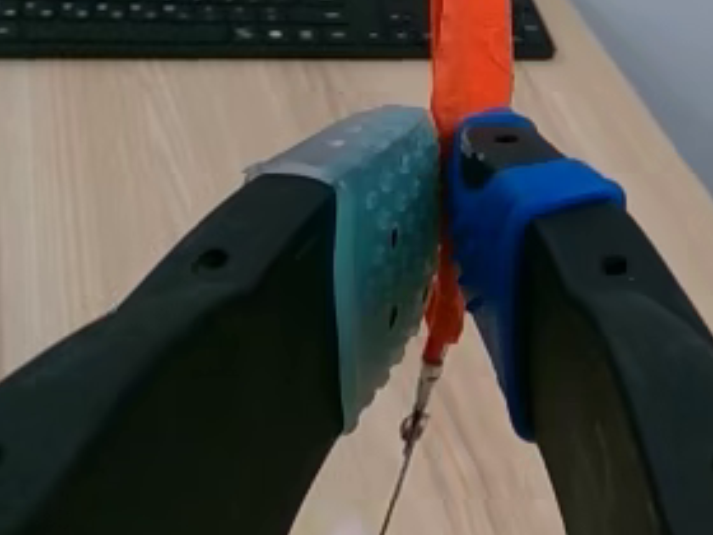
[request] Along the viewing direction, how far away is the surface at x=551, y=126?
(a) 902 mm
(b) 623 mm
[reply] (b) 623 mm
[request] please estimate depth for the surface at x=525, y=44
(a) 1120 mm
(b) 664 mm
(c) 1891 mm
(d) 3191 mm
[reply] (b) 664 mm
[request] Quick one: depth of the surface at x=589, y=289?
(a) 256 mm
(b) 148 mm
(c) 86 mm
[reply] (c) 86 mm
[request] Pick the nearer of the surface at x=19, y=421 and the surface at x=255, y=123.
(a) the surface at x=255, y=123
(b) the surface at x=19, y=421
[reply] (b) the surface at x=19, y=421
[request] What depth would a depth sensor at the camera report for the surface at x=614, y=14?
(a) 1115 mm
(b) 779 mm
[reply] (b) 779 mm
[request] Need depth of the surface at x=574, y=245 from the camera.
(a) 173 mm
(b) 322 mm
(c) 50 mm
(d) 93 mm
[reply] (d) 93 mm
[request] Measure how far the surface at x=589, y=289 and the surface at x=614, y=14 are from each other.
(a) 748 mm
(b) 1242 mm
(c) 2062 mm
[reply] (a) 748 mm
